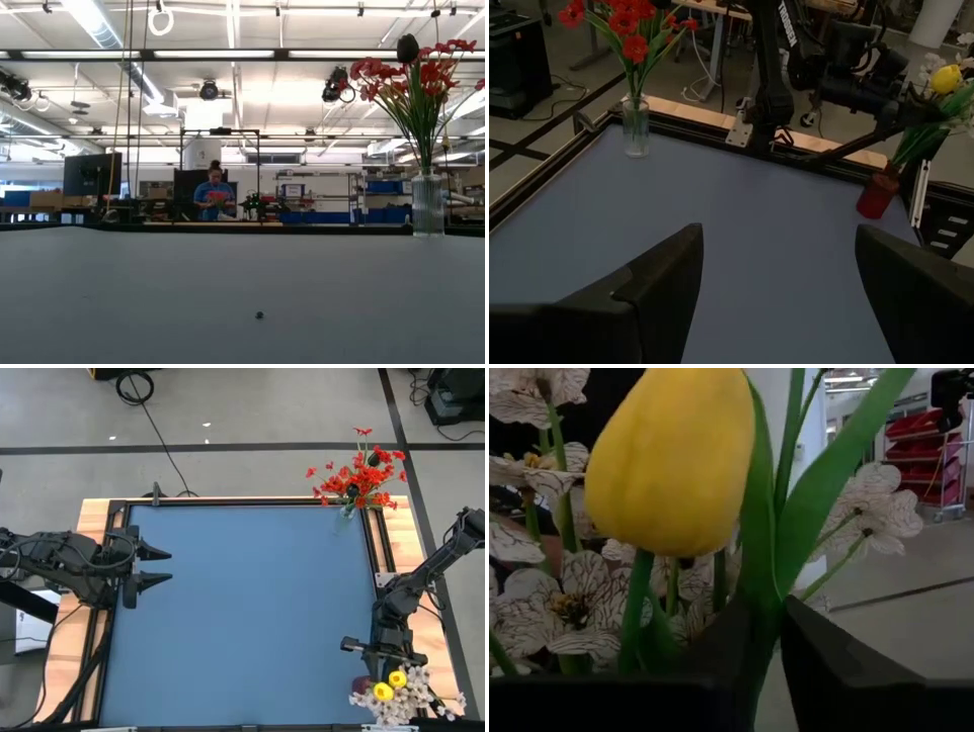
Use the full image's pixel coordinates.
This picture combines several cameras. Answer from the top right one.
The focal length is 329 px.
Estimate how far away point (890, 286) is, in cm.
8.5
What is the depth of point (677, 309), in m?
0.081
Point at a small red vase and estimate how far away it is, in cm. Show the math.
Pixel: (876, 196)
Opposite edges: (863, 216), (895, 168)
Size in the image = √((895 - 863)² + (216 - 168)²) = 58 px
Actual size ≈ 11.9 cm
Distance from the camera = focal length · actual size / size in the image = 329 · 11.9 / 58 = 67.5 cm
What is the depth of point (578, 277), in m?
0.457
